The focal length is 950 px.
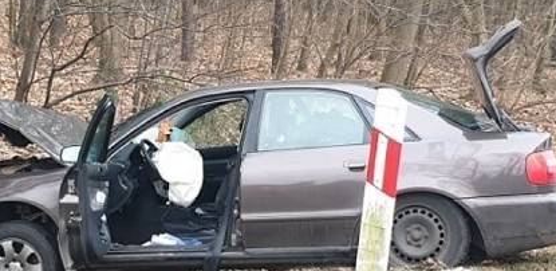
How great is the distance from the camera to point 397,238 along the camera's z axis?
6964 millimetres

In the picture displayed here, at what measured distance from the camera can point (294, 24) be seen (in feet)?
50.7

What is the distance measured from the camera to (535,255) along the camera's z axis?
7.72 meters

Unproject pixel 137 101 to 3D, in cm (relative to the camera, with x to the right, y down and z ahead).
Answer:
(-182, -44, 1222)

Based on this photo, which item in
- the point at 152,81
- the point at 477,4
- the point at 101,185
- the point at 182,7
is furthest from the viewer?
the point at 477,4

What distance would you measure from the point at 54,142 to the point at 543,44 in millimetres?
13611

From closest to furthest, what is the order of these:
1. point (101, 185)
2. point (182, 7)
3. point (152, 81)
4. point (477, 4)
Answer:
point (101, 185) < point (152, 81) < point (182, 7) < point (477, 4)

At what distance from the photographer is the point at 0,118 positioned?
23.9 feet

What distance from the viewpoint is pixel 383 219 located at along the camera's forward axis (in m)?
4.33

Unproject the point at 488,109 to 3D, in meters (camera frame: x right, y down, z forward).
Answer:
(1.55, -0.19, 7.19)

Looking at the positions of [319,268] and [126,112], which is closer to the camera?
[319,268]

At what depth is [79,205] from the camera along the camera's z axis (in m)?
6.56

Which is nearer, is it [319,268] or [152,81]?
[319,268]

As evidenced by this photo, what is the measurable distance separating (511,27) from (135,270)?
10.6ft

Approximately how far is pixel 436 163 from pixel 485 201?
435mm

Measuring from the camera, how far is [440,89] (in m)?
18.1

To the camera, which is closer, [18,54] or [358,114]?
[358,114]

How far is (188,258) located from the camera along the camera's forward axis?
262 inches

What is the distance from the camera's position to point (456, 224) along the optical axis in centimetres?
688

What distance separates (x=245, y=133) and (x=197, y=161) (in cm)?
53

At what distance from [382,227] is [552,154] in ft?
10.0

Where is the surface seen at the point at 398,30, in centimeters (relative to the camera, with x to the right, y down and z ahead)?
(195, -171, 1580)

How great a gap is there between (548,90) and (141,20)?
1243 cm
